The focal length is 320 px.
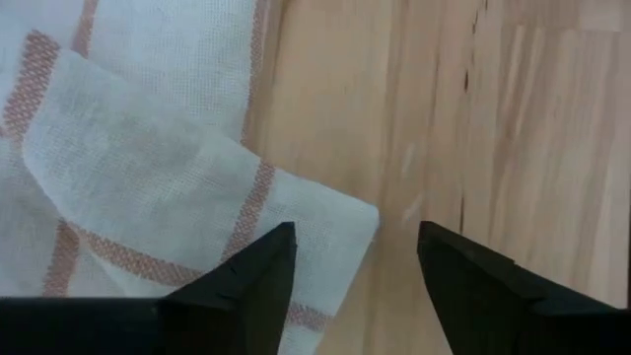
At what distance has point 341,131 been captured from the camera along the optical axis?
0.120m

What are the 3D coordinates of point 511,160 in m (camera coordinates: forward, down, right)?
(0.120, -0.008, 0.073)

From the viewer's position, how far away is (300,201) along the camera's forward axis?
11.2 centimetres

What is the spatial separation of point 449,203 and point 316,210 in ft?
0.163

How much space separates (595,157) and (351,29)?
106 mm

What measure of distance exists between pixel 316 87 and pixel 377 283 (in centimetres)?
7.6

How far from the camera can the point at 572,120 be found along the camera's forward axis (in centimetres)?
12.2

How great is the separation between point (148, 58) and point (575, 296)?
13.6 cm

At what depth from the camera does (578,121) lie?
0.122 meters

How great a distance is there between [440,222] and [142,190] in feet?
0.343

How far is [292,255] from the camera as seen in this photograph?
95mm

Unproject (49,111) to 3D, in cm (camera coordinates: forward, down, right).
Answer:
(9.8, -2.1, -8.3)

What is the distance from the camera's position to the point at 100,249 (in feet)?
0.353

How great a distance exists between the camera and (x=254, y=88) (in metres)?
0.119

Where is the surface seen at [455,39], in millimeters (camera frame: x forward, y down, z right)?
(122, -54, 53)

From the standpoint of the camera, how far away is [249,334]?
6.3 centimetres

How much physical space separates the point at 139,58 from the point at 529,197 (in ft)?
0.497

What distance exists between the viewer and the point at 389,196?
0.119 m
